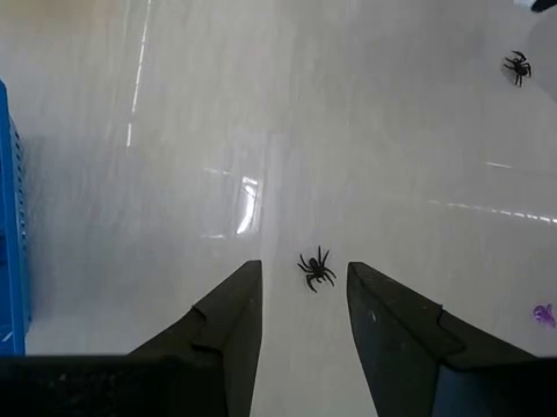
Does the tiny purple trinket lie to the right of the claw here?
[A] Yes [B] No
A
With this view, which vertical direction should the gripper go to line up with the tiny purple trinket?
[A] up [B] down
B
